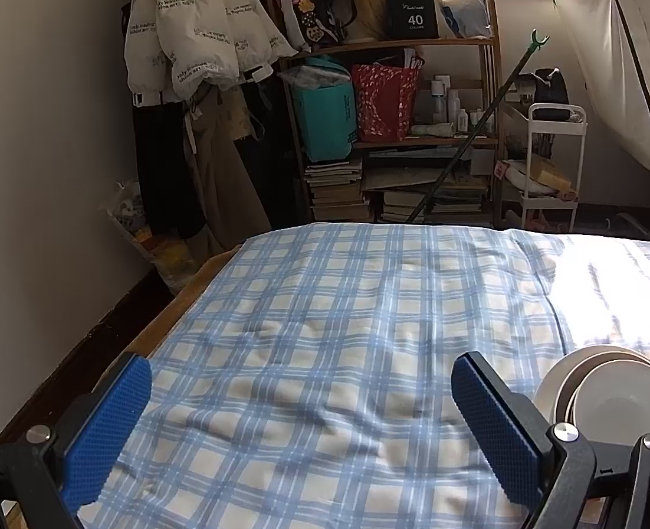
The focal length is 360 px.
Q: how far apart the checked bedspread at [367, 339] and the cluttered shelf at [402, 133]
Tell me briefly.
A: Approximately 86.7 cm.
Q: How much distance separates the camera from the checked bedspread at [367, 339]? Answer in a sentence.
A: It's about 40.5 cm away.
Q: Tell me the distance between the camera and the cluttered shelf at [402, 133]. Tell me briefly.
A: Roughly 108.5 cm.
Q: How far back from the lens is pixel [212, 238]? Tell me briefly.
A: 120.6 cm from the camera.
